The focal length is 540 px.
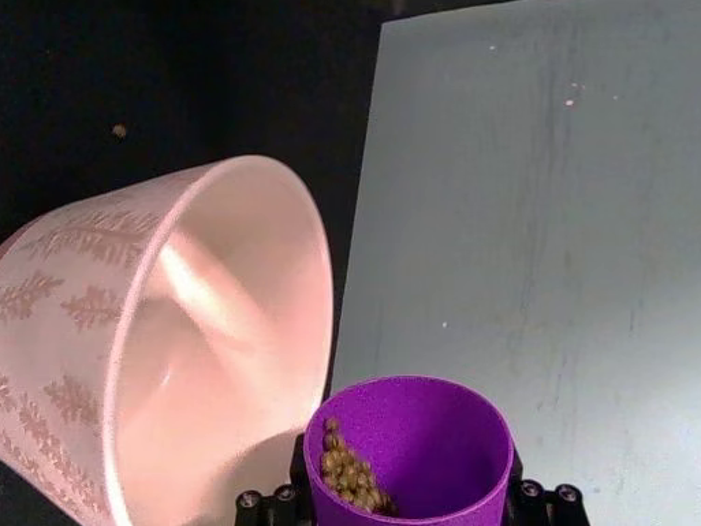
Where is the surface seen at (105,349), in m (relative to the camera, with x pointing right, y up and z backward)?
(-0.056, -0.020, -0.125)

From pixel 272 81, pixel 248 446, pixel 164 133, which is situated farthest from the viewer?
pixel 272 81

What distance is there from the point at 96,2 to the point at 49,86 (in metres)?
0.041

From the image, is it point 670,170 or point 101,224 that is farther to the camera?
point 670,170

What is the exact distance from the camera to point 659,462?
621 mm

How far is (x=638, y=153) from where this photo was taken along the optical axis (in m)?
0.682

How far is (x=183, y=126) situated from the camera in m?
0.258

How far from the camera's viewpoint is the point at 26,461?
150 mm

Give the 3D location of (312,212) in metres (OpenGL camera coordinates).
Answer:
(-0.015, 0.019, -0.206)

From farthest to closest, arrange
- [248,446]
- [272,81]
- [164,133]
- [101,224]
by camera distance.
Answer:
1. [272,81]
2. [164,133]
3. [248,446]
4. [101,224]

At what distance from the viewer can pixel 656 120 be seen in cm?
68.2

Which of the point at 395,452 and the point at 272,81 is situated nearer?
the point at 395,452

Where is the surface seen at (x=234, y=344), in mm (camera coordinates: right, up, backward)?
(-52, -36, -241)

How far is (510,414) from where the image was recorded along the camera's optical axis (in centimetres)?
68.2

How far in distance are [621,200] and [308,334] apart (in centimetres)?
58.6

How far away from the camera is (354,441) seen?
0.161 meters

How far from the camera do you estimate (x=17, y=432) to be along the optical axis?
148mm

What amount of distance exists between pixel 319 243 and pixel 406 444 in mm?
87

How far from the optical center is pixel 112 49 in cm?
21.4

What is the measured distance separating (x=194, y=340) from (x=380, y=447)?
0.374 feet

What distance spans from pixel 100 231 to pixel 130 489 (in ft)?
0.329

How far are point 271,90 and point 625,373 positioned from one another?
1.816 feet

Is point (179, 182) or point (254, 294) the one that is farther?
point (254, 294)
